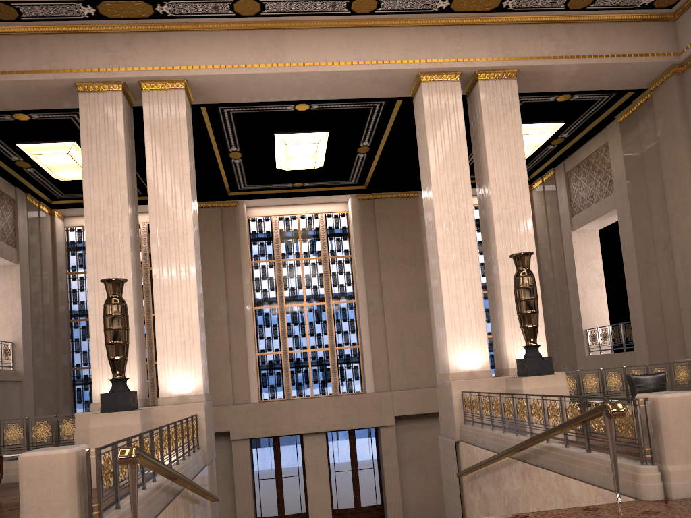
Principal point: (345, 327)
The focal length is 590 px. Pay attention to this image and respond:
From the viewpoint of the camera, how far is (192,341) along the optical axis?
9599 mm

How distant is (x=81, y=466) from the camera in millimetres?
4384

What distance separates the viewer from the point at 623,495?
193 inches

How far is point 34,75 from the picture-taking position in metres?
9.59

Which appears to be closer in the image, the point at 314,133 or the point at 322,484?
the point at 314,133

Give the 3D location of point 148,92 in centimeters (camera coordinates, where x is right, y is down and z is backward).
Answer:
(-328, -391, -992)

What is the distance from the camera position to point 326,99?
1109 centimetres

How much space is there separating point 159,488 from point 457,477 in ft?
16.9

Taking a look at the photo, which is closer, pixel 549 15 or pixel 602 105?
pixel 549 15

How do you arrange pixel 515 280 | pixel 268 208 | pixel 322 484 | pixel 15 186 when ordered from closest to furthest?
pixel 515 280
pixel 15 186
pixel 322 484
pixel 268 208

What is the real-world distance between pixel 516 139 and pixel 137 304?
7.12m

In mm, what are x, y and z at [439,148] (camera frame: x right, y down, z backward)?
(1634, -3100, -10319)

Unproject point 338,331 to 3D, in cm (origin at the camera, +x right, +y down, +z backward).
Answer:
(-21, 12, -1726)

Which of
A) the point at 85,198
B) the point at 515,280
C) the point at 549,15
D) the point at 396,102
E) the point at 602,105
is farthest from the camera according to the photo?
the point at 602,105

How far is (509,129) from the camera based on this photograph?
10478 millimetres

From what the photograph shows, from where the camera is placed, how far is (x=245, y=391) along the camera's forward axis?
16.2 m

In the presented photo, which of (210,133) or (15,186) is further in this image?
(15,186)

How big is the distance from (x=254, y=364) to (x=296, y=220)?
174 inches

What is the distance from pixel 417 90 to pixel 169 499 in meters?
8.17

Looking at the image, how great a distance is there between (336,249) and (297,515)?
7.62 metres

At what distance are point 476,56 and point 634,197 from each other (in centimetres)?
490

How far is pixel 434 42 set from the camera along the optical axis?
10.3 metres

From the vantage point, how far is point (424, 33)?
10.3m
